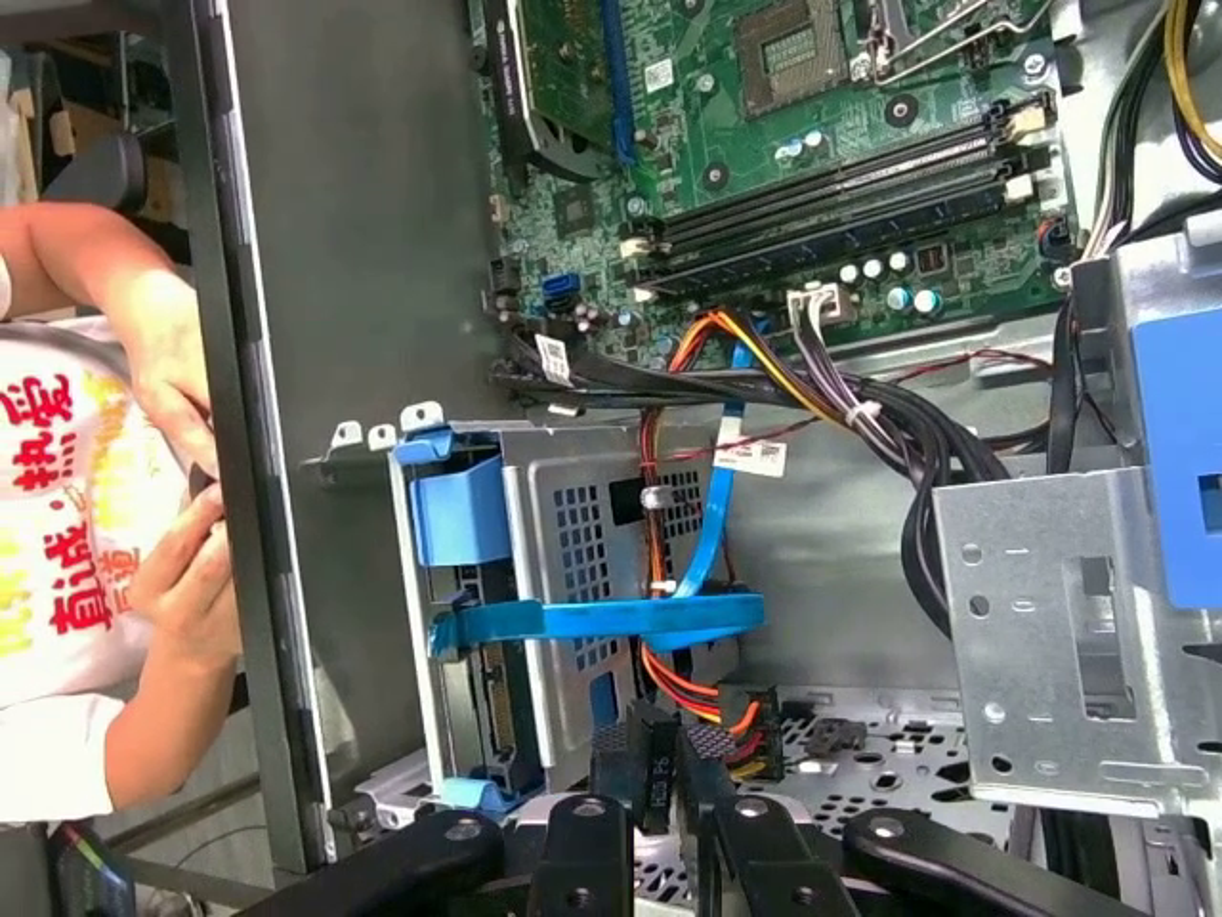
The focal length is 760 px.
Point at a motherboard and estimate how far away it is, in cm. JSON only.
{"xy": [850, 157], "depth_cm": 28.3}
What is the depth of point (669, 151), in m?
0.328
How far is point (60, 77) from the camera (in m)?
1.807
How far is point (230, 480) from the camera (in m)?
0.248
